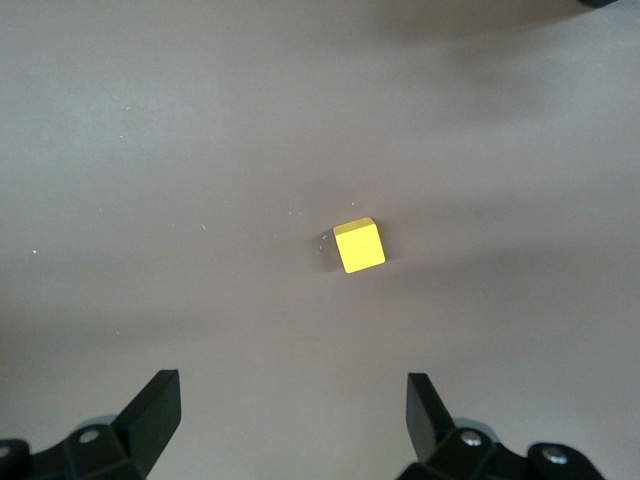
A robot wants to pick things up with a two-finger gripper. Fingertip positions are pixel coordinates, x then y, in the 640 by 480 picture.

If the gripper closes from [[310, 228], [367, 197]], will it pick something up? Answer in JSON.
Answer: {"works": false, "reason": "slips"}

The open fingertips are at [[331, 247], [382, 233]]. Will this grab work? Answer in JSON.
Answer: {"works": true}

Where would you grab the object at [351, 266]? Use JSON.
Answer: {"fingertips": [[330, 250], [384, 234]]}

